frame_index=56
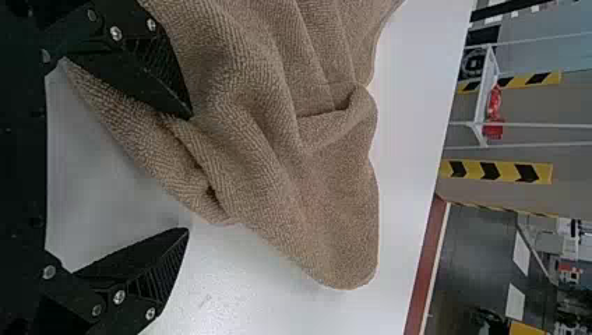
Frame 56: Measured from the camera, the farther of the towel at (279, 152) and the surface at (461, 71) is the surface at (461, 71).
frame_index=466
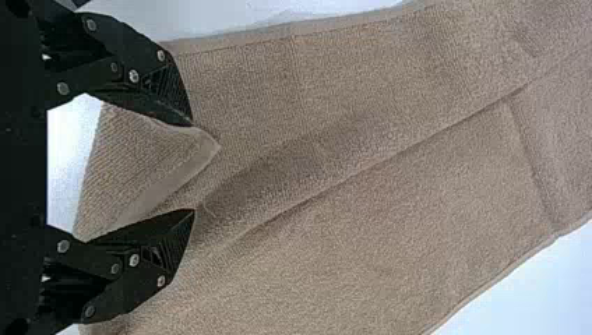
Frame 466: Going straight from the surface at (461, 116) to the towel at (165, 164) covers 24cm.
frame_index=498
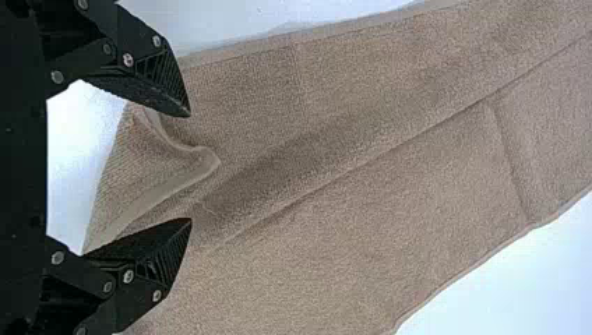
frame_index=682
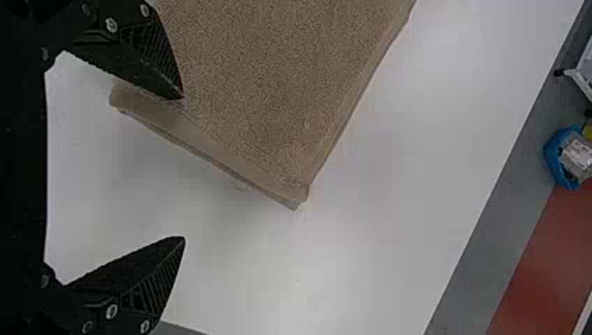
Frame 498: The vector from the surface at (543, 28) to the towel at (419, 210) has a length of 22cm.
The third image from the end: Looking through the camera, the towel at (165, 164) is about 21cm away.
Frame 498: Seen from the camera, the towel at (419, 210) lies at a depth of 29cm.
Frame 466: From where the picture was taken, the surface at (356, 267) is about 25cm away.
